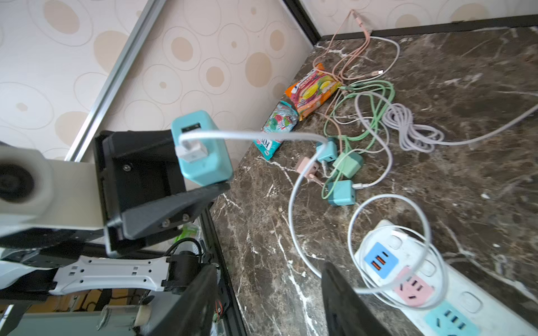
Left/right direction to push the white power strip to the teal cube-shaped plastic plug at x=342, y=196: left.
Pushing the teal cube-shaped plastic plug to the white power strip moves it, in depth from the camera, closer
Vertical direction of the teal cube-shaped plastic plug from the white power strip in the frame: up
